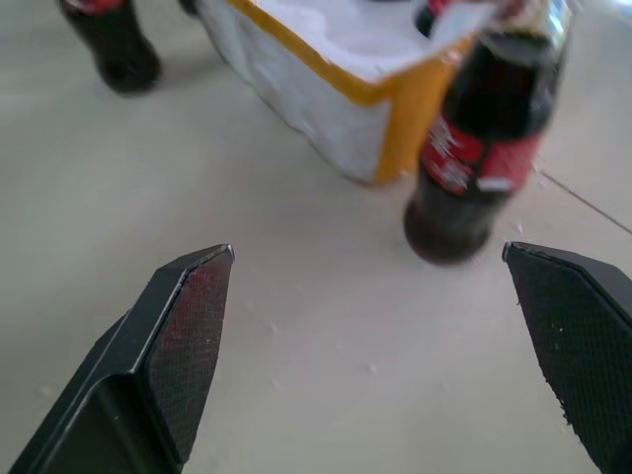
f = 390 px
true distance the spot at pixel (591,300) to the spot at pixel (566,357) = 1.4 cm
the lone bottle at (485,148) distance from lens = 18.2 cm
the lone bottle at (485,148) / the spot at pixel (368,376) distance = 14.3 cm
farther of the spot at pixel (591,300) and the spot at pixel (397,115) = The spot at pixel (397,115)
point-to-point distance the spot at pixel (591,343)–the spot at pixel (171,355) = 7.4 cm
